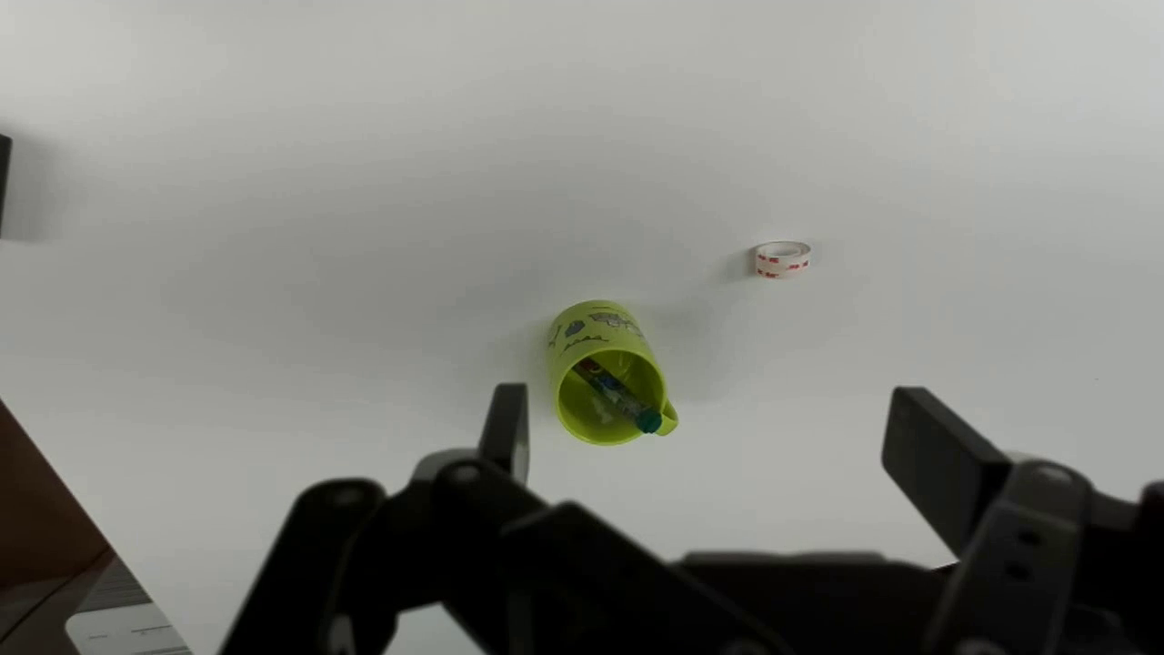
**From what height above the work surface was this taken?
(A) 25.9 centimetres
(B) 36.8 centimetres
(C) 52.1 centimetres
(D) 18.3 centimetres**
(C)

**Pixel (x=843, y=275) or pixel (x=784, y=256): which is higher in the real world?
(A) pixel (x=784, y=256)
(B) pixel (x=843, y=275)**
(A)

